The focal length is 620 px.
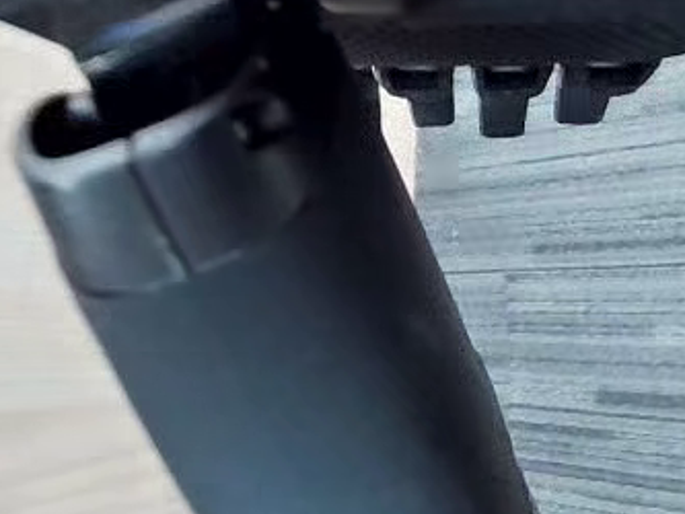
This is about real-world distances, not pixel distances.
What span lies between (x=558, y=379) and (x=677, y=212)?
0.204 metres

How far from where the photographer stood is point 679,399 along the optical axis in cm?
55.7

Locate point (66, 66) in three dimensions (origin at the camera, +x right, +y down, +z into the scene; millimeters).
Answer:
(-164, -115, 380)

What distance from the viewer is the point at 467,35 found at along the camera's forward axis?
63 mm

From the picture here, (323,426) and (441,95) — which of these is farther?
(441,95)

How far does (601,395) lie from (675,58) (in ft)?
1.126

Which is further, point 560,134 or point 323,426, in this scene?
point 560,134

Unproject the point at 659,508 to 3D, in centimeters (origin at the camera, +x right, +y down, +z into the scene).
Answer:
(28.9, 22.9, 56.3)

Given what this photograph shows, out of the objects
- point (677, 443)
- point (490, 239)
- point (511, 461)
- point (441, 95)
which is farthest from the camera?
point (490, 239)

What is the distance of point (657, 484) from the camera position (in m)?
0.566

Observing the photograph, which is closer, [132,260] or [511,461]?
[132,260]

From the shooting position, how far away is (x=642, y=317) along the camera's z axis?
581 millimetres

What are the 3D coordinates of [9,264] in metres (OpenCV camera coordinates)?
(-0.182, 0.002, 0.364)

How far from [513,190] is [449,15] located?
642mm

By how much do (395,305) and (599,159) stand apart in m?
0.621

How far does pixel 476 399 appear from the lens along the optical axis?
0.234 ft

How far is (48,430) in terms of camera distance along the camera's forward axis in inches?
15.28

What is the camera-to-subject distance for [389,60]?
7.2cm

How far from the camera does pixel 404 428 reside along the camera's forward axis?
62mm

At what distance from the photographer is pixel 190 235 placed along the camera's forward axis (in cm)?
5.3

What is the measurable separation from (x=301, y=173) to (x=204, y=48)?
0.046ft

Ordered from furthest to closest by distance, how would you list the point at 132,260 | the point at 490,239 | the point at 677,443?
the point at 490,239, the point at 677,443, the point at 132,260

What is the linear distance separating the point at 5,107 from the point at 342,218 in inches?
14.13
